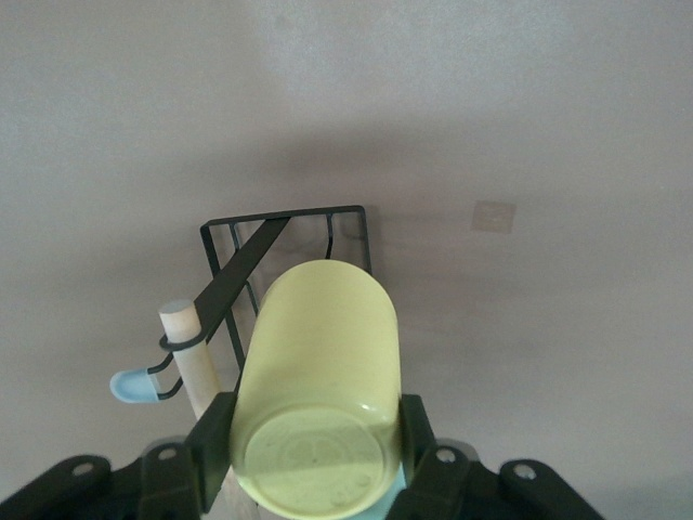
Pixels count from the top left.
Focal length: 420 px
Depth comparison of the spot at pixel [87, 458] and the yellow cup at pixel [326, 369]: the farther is the yellow cup at pixel [326, 369].
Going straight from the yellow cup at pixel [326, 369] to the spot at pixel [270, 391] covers 2 cm.
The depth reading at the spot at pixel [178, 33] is 29 cm.
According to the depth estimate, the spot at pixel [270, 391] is 13 cm from the camera.
